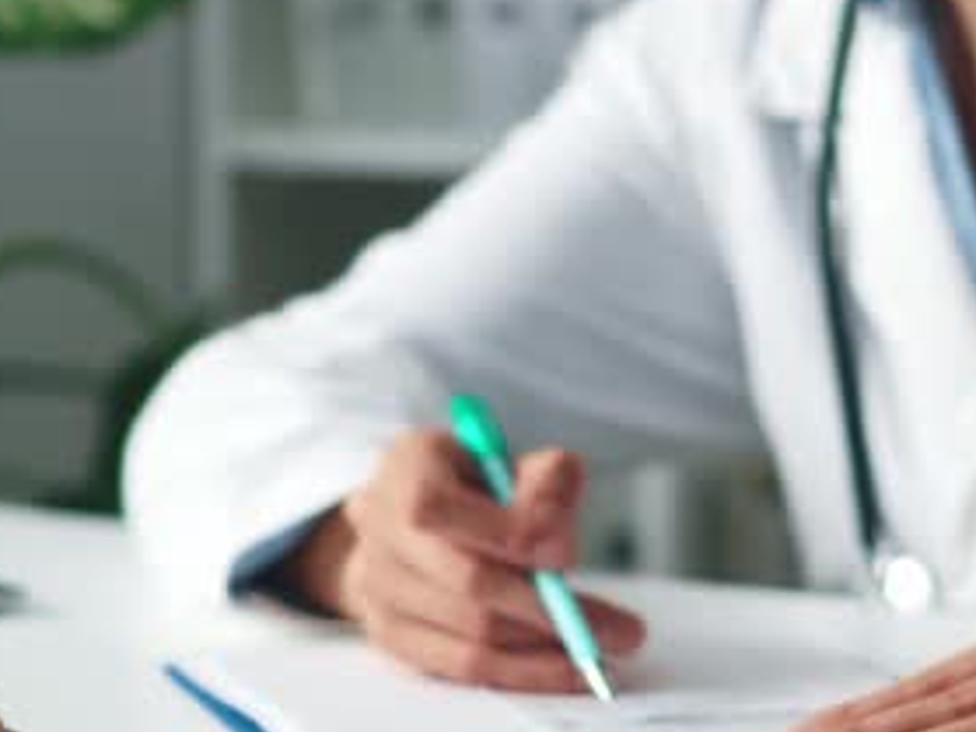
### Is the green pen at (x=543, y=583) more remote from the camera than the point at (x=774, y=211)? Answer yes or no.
no

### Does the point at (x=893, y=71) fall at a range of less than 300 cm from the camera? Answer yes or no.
yes

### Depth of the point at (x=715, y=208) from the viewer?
179.2 cm

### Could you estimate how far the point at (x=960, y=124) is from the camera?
170.4 cm

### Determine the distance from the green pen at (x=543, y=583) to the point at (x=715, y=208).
45.9 cm

